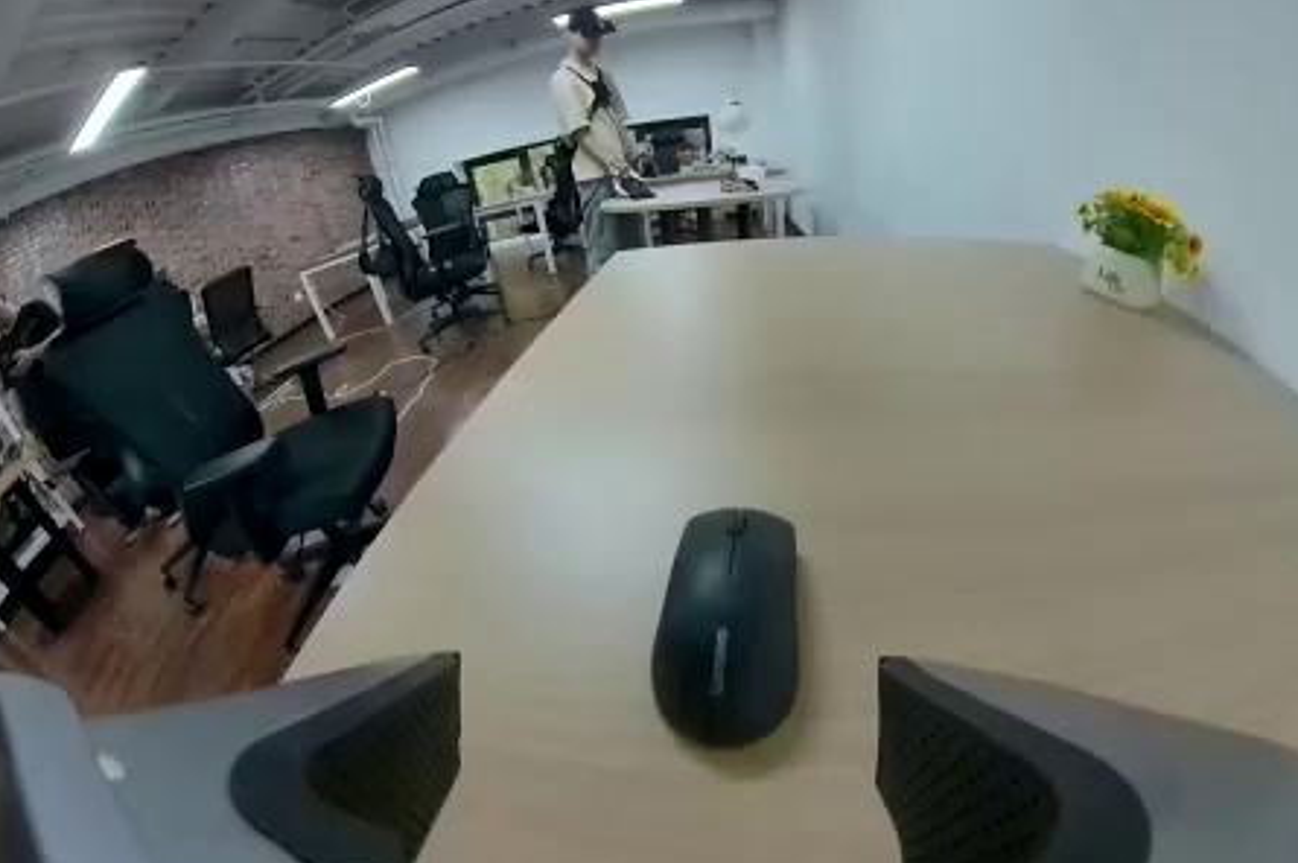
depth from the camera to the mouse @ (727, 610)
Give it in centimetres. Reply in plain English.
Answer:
The mouse @ (727, 610) has a depth from the camera of 16 cm.
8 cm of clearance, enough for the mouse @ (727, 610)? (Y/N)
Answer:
Y
